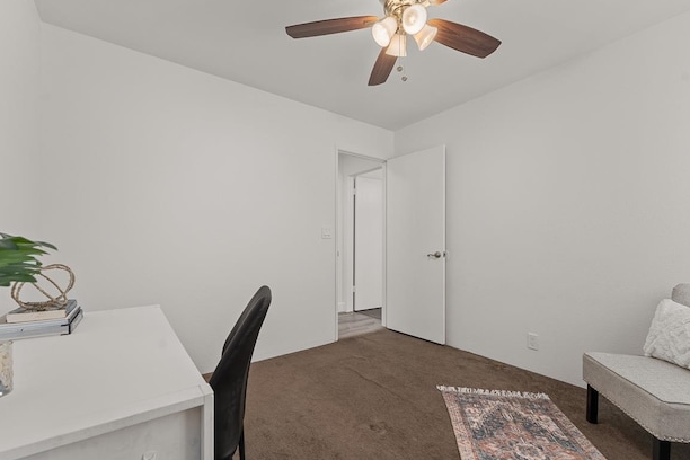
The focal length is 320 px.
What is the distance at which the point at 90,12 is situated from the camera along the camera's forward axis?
1.94 meters

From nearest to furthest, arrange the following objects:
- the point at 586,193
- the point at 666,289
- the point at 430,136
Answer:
the point at 666,289 < the point at 586,193 < the point at 430,136

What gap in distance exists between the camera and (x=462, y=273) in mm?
3200

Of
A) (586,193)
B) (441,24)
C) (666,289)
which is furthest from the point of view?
(586,193)

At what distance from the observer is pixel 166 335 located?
3.98 ft

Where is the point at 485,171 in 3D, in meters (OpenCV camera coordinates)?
(1.30, -0.54, 3.04)

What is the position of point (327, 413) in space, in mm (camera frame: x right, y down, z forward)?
(-112, 1157, 2029)

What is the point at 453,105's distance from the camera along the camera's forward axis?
10.8 feet

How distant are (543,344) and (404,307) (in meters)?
1.42

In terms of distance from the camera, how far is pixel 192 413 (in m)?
0.74

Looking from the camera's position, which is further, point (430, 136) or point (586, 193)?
point (430, 136)

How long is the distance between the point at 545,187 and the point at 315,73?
2069 mm

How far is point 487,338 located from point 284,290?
192 centimetres

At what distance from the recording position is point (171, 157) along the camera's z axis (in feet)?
8.12

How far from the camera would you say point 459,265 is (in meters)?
3.23

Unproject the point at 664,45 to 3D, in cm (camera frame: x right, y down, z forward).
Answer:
(200, -115, 208)

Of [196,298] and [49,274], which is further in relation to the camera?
[196,298]

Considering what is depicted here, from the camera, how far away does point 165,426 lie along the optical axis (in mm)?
709

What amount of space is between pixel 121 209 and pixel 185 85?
108cm

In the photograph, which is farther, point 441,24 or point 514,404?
point 514,404

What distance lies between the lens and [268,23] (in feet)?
6.65

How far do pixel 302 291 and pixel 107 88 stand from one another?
2214 millimetres

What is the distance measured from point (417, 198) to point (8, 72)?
3.16m
